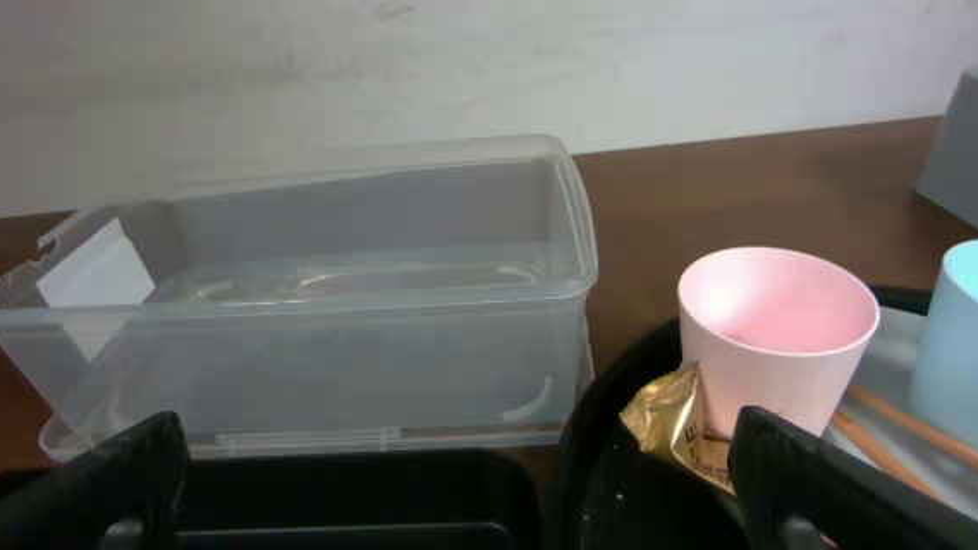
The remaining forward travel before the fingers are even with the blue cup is 12.1 centimetres.
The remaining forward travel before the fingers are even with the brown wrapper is 11.2 centimetres.
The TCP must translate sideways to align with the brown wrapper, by 8.6 centimetres to the right.
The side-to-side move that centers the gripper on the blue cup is 22.0 centimetres to the right.
